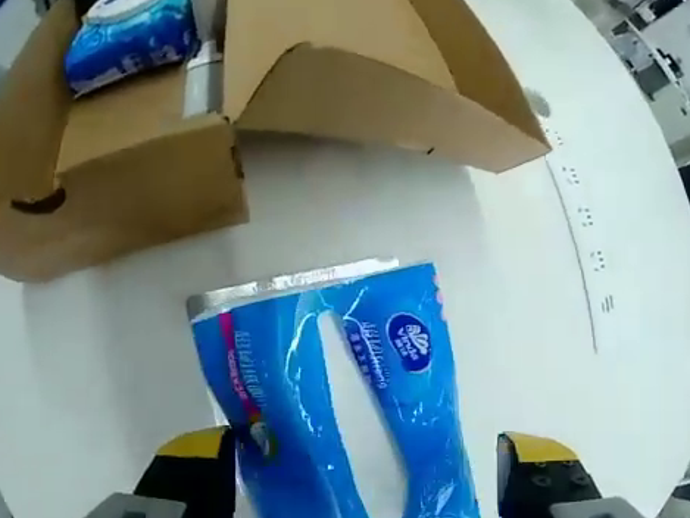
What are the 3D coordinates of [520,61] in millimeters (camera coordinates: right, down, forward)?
(194, -237, 262)

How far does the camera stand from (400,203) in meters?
0.184

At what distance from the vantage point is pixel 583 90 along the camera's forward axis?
294 mm

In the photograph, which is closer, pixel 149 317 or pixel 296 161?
pixel 149 317

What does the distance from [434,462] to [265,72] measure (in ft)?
0.503

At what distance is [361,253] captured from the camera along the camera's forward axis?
0.172 metres

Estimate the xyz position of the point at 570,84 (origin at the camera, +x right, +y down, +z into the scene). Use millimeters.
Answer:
(292, -247, 285)

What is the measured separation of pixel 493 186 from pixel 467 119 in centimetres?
12.7

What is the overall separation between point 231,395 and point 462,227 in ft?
0.539

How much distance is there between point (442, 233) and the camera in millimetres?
185

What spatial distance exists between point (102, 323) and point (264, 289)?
0.101 m

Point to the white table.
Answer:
(84, 378)

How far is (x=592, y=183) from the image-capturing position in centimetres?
24.2

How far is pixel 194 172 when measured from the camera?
0.098 m

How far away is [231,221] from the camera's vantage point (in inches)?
6.02

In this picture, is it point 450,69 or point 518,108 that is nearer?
point 518,108

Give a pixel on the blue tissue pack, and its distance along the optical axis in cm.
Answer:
[342, 430], 9.1 cm

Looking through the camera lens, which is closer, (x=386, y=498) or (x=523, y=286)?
(x=386, y=498)

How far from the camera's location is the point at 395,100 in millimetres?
79
